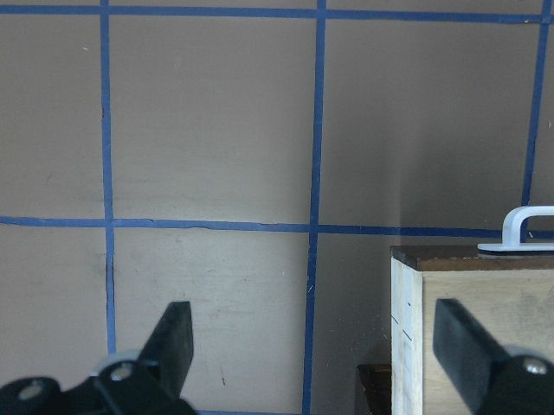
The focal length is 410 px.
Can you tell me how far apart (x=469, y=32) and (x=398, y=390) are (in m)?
0.374

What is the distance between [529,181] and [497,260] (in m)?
0.224

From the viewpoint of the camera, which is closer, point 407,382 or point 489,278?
point 407,382

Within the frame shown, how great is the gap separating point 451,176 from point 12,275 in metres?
0.525

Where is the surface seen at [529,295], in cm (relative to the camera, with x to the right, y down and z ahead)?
(21.5, 7.8, 35.3)

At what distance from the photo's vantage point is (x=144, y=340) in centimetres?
48.6

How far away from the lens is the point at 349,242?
0.467 m

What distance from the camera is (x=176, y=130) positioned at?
45.6 cm

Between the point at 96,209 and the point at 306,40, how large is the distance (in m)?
0.306

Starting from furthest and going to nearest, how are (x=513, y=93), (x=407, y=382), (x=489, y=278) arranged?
(x=513, y=93)
(x=489, y=278)
(x=407, y=382)

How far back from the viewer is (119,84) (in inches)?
17.77

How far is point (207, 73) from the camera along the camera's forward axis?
448 millimetres

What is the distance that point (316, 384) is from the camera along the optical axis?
488 mm

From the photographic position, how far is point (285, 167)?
0.458 meters

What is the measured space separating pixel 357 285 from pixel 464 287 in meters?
0.142

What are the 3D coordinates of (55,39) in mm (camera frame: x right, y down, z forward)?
(-253, -186, 447)

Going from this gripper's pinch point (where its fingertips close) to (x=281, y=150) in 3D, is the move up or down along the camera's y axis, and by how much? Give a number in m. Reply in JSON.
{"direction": "up", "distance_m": 0.102}

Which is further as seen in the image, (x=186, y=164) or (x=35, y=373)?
(x=35, y=373)

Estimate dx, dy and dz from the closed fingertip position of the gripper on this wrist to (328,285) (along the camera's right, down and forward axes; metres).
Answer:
(0.041, 0.054, 0.314)

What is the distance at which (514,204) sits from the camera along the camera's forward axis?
458 mm

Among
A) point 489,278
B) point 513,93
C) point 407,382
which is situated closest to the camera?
point 407,382

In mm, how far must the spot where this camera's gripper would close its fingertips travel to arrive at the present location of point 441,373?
254

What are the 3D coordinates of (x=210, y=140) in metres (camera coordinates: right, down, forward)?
(-0.082, -0.075, 0.456)

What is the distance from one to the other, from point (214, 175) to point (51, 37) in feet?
0.770

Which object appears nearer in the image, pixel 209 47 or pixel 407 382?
pixel 407 382

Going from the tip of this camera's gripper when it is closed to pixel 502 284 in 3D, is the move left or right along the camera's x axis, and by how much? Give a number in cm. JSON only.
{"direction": "right", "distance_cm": 18.0}

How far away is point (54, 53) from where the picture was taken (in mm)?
449
